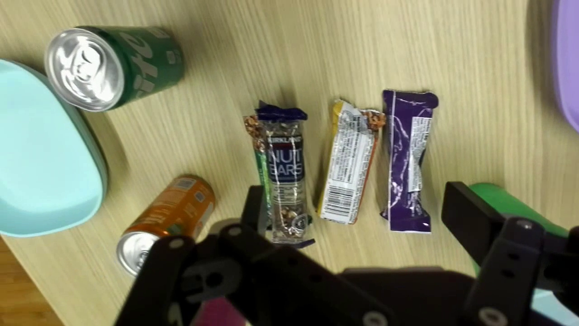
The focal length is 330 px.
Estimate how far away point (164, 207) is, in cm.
29.6
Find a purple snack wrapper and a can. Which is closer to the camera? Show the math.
Purple snack wrapper: pixel (409, 107), depth ≈ 29.9 cm
Can: pixel (111, 64), depth ≈ 21.9 cm
Depths: 21.9 < 29.9
Answer: can
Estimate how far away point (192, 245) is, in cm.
11.0
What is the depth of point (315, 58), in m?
0.302
